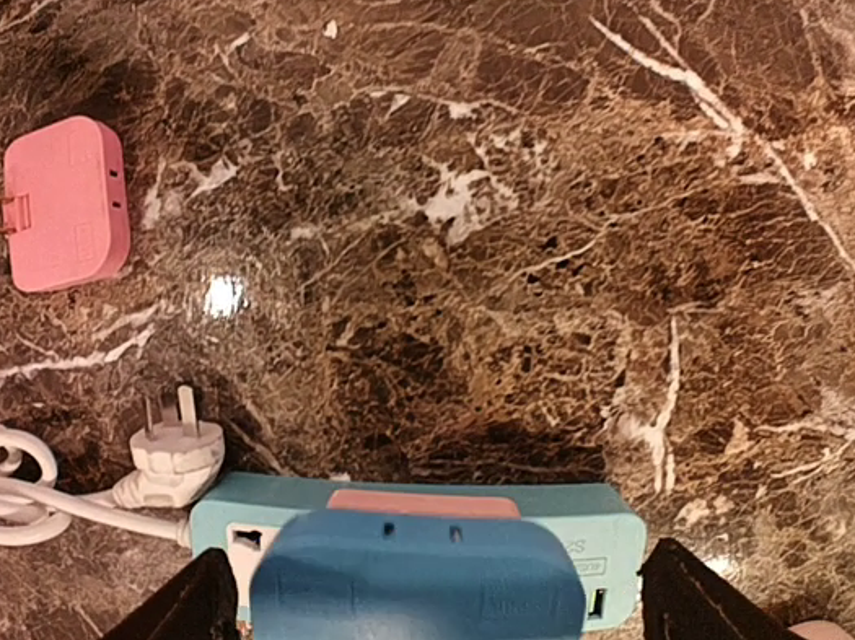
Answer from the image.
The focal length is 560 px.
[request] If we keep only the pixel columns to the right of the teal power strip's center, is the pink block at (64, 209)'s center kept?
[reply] No
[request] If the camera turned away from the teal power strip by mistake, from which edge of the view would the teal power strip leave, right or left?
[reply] Left
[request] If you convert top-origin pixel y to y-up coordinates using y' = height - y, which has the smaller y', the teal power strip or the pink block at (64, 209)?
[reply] The teal power strip
